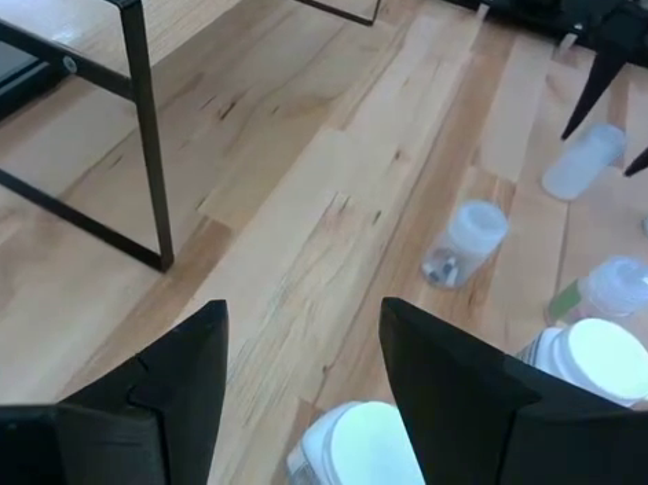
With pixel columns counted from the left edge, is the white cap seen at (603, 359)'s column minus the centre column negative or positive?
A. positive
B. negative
A. positive
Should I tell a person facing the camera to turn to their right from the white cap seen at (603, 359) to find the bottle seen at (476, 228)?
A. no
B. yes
B. yes
